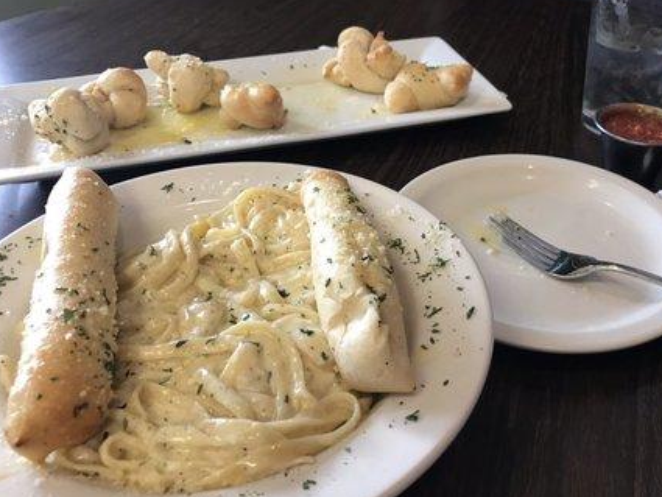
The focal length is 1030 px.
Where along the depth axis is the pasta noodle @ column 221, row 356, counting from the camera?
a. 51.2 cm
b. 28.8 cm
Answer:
a
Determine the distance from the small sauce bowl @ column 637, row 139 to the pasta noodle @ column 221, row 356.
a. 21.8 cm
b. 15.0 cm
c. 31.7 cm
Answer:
c
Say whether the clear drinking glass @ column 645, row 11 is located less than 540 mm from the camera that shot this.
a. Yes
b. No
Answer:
b
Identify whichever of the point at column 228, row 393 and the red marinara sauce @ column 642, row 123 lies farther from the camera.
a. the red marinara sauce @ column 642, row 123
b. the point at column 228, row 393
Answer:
a
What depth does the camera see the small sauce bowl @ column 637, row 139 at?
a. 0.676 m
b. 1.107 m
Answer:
a
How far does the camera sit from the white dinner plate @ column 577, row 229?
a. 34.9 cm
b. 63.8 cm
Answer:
b
